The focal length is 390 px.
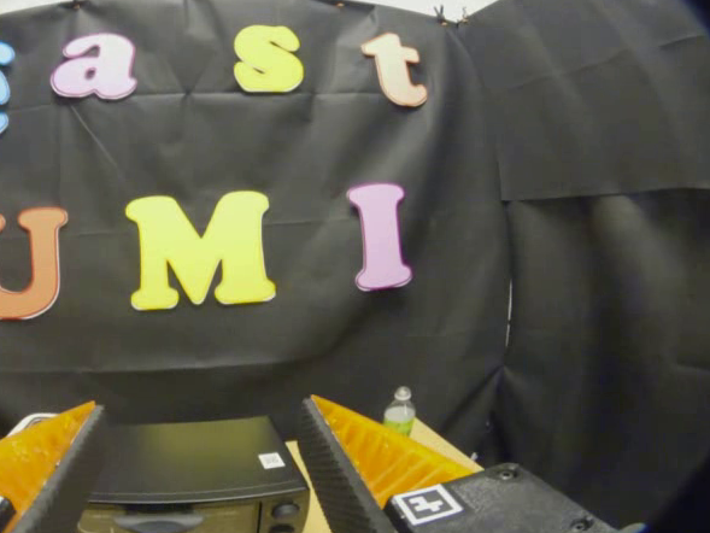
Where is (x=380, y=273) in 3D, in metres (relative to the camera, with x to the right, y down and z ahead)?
(0.064, 0.019, 0.970)

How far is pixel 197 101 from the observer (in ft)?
2.576

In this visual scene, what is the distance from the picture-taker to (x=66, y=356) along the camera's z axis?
0.647 meters

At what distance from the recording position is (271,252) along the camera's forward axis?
872 millimetres

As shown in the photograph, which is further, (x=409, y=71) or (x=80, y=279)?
(x=409, y=71)

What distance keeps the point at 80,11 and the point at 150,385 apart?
1.160 meters

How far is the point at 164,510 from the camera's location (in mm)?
325

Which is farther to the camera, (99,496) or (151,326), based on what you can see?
(151,326)

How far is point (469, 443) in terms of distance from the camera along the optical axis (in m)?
1.130

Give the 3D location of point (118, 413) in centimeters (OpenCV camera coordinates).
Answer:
(-49.7, 39.5, 69.7)

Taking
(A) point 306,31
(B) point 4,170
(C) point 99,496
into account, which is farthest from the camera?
(A) point 306,31

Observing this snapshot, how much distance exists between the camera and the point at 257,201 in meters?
0.859

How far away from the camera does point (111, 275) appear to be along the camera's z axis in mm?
706

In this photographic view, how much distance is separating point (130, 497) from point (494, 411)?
1.126m

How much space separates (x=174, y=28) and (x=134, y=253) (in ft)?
2.274

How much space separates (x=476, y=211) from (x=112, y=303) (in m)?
0.995

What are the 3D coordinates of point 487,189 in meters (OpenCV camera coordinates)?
(0.422, -0.249, 1.112)

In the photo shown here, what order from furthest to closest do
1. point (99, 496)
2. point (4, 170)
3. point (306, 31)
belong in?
point (306, 31) > point (4, 170) > point (99, 496)

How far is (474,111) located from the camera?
1.110 metres

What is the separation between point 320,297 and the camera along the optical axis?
908mm

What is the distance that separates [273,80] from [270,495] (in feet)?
3.214

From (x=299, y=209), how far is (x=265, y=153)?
0.558ft
